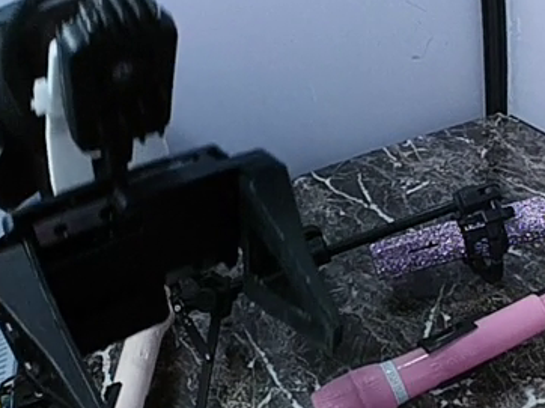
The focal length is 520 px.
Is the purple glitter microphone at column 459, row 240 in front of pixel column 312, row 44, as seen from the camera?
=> yes
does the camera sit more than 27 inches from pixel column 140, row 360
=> no
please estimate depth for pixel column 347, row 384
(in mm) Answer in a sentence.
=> From the lens, pixel column 347, row 384 is about 368 millimeters away.
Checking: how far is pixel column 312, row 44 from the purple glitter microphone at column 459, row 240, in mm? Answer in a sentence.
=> A string stretched from pixel column 312, row 44 to the purple glitter microphone at column 459, row 240 would measure 393 millimeters.
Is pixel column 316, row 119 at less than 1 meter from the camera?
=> yes
